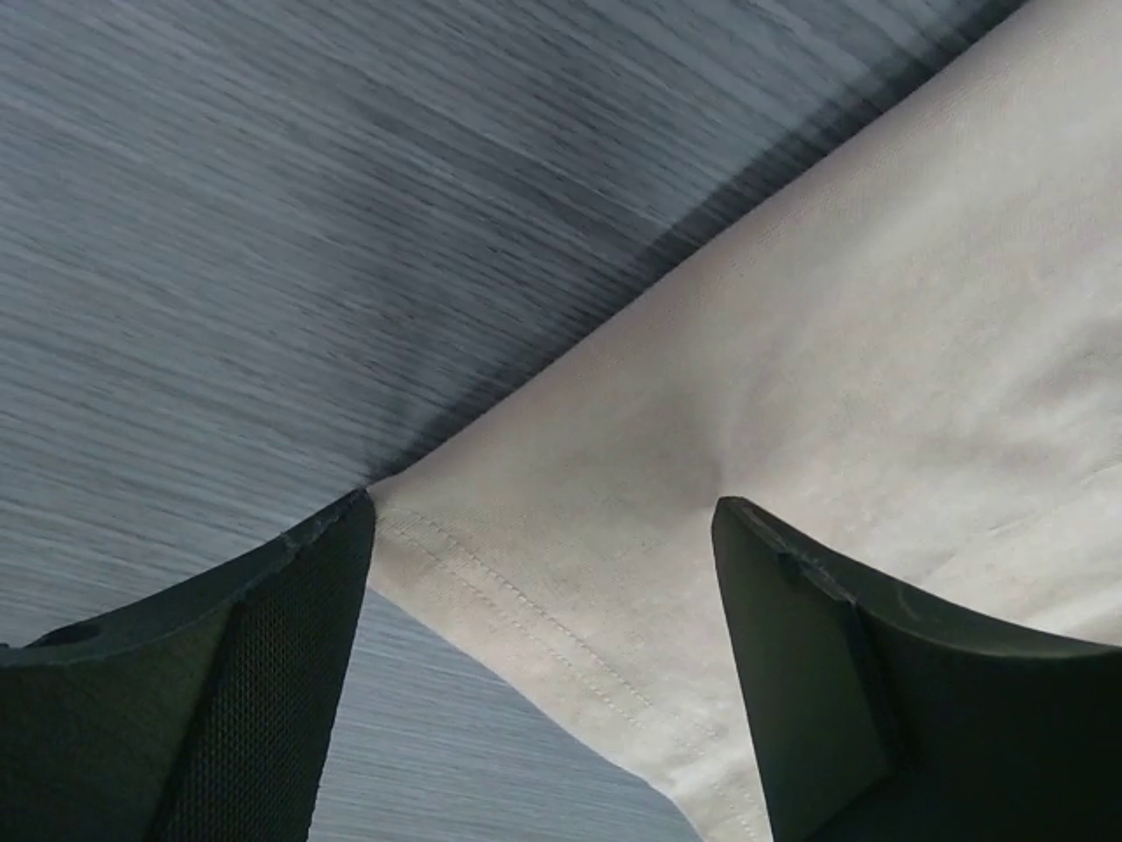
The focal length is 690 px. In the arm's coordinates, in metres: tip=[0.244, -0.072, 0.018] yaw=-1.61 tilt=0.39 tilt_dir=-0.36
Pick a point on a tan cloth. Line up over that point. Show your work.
Tan cloth: pixel (882, 360)
Where the gripper would land: (542, 487)
Gap right in the picture: about 0.074 m
Gap up in the picture: about 0.028 m
Picture right, in the arm's axes = (cos(yaw), sin(yaw)) = (cos(-1.61), sin(-1.61)) = (-0.039, -0.999)
Picture up, in the arm's axes = (-sin(yaw), cos(yaw)) = (0.999, -0.039)
Move = gap right * picture right + gap up * picture up = 0.074 * (-0.039, -0.999) + 0.028 * (0.999, -0.039) = (0.025, -0.075) m
Goal = tip + move = (0.244, -0.072) + (0.025, -0.075) = (0.269, -0.147) m
Length of the move = sqrt(0.025^2 + (-0.075)^2) = 0.079 m
Lined up to begin with (within 0.02 m)? 0.079 >= 0.02, so no
